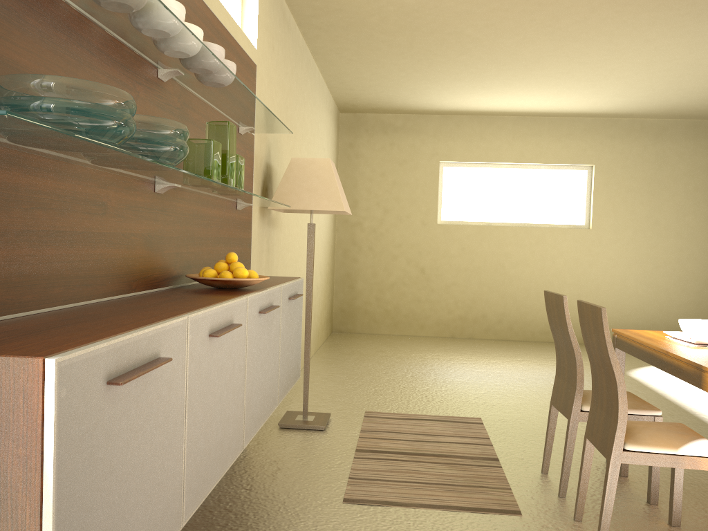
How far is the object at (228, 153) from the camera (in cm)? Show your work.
Endpoints: (221, 120), (221, 182)
Physical span ≈ 24.3 cm
Span in pixels = 182 − 120 = 62 px
Focal length ≈ 610 px
Distance = focal length × physical span / span in pixels = 610 × 24.3 / 62 = 239.1 cm
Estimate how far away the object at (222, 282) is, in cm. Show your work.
Endpoints: (186, 276), (269, 278)
Physical span ≈ 34.1 cm
Span in pixels = √((269 − 186)² + (278 − 276)²) = 83 px
Distance = focal length × physical span / span in pixels = 610 × 34.1 / 83 = 250.6 cm
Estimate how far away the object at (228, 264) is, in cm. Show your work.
Endpoints: (199, 273), (258, 275)
Physical span ≈ 24.3 cm
Span in pixels = √((258 − 199)² + (275 − 273)²) = 59 px
Distance = focal length × physical span / span in pixels = 610 × 24.3 / 59 = 251.2 cm
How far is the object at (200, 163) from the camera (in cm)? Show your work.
Endpoints: (206, 139), (206, 177)
Physical span ≈ 14.2 cm
Span in pixels = 177 − 139 = 38 px
Distance = focal length × physical span / span in pixels = 610 × 14.2 / 38 = 227.9 cm
